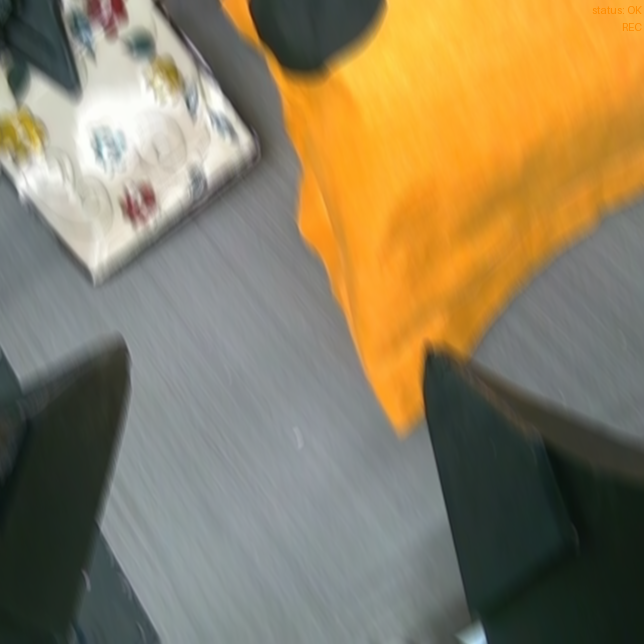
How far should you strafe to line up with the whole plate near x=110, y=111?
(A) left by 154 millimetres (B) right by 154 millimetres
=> (A) left by 154 millimetres
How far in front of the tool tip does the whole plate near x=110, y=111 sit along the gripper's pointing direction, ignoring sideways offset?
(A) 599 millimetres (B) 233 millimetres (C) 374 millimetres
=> (C) 374 millimetres
